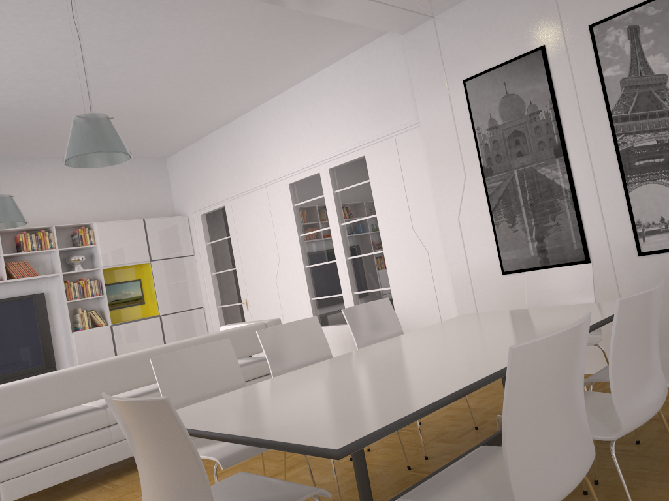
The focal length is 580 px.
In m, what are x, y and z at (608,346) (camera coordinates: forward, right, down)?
(4.51, 2.13, 0.84)

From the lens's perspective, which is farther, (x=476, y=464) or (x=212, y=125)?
(x=212, y=125)

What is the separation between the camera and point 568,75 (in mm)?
4537

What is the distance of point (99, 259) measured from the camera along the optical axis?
320 inches

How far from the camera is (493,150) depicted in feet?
16.5

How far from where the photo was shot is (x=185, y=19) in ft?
16.0

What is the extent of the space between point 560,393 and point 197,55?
5.03m

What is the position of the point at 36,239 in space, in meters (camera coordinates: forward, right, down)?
(7.65, -3.94, 0.01)

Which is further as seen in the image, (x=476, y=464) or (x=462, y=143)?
(x=462, y=143)

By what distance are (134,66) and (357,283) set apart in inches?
130

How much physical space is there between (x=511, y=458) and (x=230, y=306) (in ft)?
26.5

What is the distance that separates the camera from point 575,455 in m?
1.65

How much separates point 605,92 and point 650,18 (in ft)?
1.85

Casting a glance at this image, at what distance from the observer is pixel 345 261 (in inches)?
265

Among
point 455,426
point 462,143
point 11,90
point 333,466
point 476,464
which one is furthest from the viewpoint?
point 11,90

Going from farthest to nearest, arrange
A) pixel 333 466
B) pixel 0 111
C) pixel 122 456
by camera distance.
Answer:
pixel 0 111, pixel 122 456, pixel 333 466

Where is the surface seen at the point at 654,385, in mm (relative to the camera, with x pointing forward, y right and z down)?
(2124, 1175, 539)

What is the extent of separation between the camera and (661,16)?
4.02m

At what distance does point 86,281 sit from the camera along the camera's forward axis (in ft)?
26.4

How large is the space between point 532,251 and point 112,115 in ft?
16.5

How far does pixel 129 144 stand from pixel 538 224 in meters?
5.92

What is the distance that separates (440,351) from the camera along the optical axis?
9.00 ft
